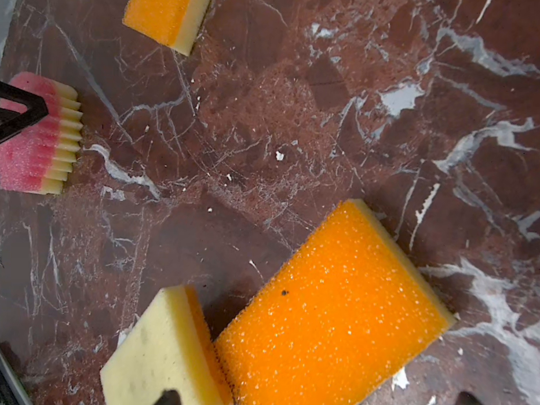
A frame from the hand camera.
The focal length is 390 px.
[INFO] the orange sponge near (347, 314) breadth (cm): 6.8
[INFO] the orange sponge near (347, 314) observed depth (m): 0.178
